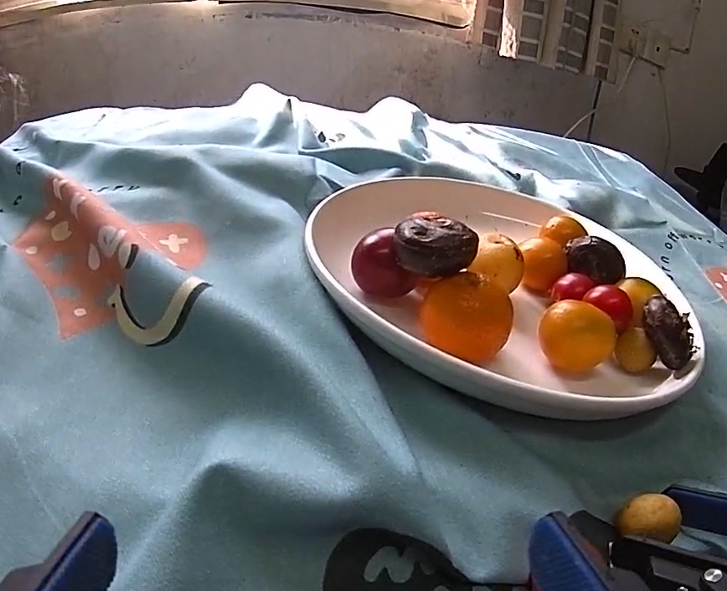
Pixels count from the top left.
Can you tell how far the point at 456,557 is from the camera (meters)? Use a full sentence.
The depth of the point at 456,557 is 0.163m.
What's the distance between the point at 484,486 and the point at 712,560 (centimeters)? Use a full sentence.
The vector from the point at 484,486 to the point at 712,560 has a length of 9.6cm.
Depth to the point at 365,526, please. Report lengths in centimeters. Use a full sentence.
The range from the camera to the point at 365,526 is 15.8cm.
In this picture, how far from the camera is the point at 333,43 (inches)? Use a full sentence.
Relative to the camera, the point at 333,43 sits at a depth of 39.1in.
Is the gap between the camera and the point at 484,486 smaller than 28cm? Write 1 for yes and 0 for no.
1
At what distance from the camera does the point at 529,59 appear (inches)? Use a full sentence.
Seen from the camera, the point at 529,59 lies at a depth of 33.9in.
